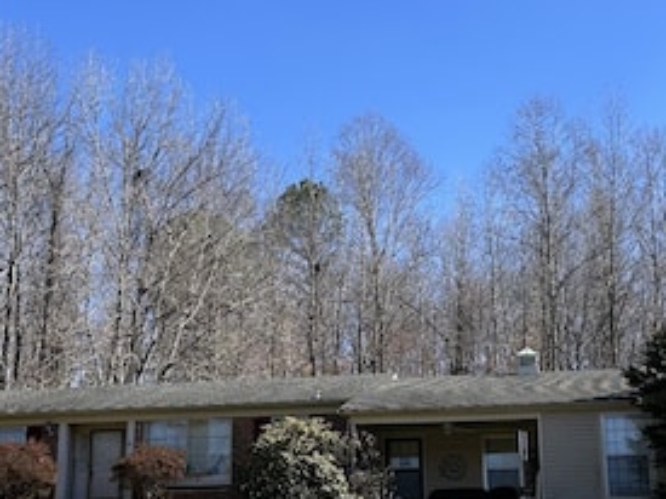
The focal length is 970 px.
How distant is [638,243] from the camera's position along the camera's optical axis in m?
32.8

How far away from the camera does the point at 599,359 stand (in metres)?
32.1

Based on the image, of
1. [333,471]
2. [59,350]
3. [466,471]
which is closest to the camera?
[333,471]

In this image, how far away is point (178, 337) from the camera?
31.2m

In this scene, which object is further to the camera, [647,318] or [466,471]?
[647,318]

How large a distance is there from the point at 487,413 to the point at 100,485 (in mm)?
8723

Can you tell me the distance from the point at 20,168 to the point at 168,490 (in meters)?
16.0

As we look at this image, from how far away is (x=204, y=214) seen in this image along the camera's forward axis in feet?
108

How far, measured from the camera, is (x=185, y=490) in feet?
64.5

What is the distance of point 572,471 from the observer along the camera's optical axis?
1799 cm

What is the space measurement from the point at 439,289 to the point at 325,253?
4371mm

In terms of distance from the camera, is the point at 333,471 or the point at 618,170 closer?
the point at 333,471

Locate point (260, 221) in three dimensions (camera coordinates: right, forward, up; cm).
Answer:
(-259, 3465, 93)

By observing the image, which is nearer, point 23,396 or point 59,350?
point 23,396

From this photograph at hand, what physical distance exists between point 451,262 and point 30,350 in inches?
596

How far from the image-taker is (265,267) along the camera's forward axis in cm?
3412

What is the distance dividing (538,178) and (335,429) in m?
17.6

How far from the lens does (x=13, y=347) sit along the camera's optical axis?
30748mm

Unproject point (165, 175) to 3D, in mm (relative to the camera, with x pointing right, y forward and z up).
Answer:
(-5653, 33017, 2436)

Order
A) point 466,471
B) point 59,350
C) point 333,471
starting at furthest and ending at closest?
point 59,350 > point 466,471 > point 333,471

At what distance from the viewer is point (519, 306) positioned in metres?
34.1

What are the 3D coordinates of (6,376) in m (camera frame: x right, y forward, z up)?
(-10.48, 30.54, -4.08)

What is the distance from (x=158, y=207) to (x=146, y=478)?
51.3 feet
